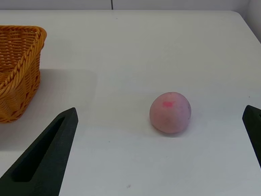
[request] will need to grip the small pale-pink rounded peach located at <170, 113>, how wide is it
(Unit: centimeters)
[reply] About 5.7 cm, judging by the image.
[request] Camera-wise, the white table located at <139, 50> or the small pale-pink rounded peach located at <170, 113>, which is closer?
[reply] The small pale-pink rounded peach is closer to the camera.
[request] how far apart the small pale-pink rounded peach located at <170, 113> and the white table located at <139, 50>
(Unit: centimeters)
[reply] Somewhere around 22.5 cm.
